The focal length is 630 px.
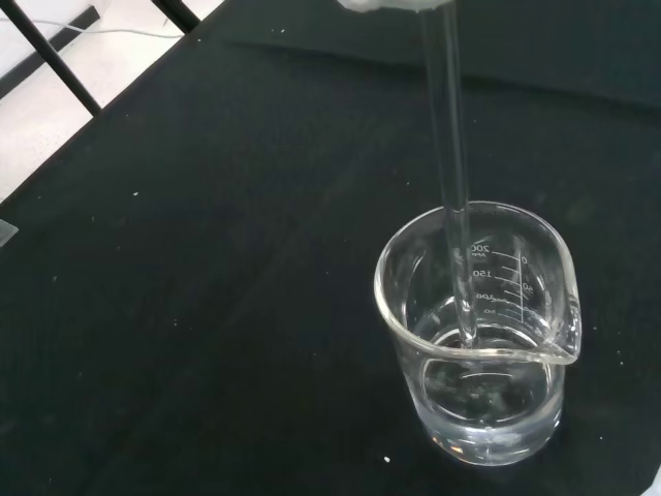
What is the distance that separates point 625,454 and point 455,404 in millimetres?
86

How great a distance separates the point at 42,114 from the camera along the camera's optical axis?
1.96 meters

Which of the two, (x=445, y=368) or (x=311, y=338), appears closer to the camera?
(x=445, y=368)

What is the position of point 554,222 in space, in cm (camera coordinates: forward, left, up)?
(34.0, -11.8, 1.4)

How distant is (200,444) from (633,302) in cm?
21.8

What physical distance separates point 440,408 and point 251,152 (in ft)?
0.85

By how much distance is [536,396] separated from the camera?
0.763 ft

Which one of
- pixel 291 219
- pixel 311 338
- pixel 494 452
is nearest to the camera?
pixel 494 452

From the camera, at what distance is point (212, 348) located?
0.34m

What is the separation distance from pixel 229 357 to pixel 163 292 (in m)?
0.07

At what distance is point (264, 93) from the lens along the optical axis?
482 millimetres

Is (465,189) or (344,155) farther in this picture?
(344,155)

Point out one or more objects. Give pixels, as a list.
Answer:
- rod (451, 176)
- beaker (476, 335)

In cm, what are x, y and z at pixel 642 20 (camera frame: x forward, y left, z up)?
(42.6, -20.7, 15.3)

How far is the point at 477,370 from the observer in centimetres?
20.8

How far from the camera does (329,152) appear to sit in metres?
0.42

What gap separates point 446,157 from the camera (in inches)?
15.12

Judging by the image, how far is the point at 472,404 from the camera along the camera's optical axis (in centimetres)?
22.5
